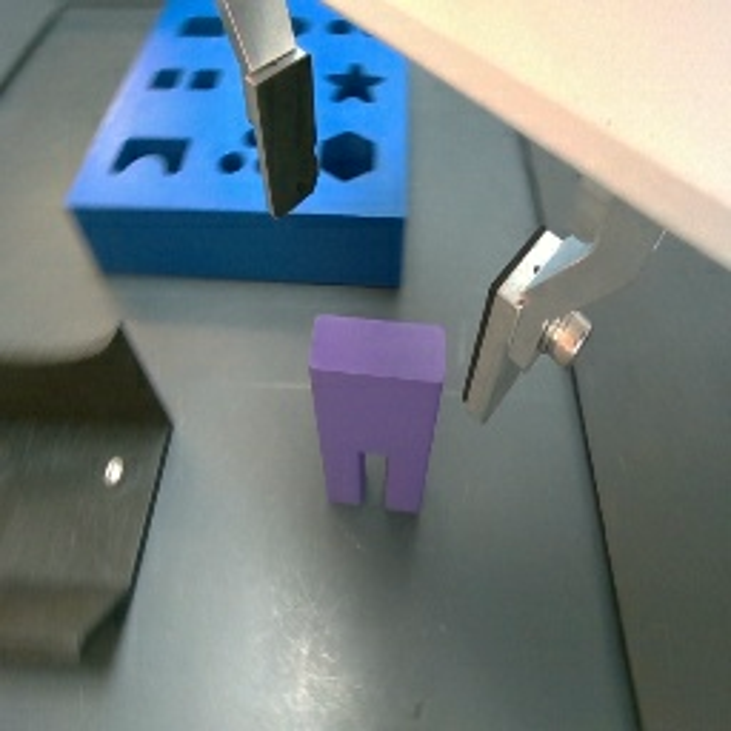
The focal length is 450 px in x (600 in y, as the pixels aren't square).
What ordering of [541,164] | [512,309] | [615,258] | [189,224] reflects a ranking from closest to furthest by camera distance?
[615,258], [512,309], [189,224], [541,164]

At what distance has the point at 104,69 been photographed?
0.462 metres

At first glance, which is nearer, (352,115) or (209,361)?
(209,361)

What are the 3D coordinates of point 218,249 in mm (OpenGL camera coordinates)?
(-97, 61, -310)

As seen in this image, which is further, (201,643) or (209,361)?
(209,361)

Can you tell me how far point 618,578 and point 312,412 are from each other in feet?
0.585

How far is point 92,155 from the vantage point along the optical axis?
1.036 feet

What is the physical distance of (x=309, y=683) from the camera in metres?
0.213

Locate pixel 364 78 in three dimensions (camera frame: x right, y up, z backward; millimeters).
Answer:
(6, 174, -358)

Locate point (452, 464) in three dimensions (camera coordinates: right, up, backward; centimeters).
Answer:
(5.6, -4.3, -26.1)

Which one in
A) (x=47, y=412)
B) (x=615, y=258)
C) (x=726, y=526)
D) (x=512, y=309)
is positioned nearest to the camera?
(x=615, y=258)

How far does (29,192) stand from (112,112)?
0.105m

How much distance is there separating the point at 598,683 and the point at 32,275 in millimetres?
415

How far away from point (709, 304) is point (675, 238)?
40 mm

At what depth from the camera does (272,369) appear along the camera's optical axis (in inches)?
11.51

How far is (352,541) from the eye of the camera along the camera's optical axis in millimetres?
242

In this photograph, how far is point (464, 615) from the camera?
0.225 meters

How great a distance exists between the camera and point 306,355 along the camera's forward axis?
0.974 ft

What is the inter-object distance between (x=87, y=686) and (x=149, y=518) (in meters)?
0.064

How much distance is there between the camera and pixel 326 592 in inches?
9.09

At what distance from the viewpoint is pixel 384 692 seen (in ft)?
0.690

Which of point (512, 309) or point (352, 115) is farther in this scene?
point (352, 115)

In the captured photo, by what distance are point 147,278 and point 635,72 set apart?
13.11 inches
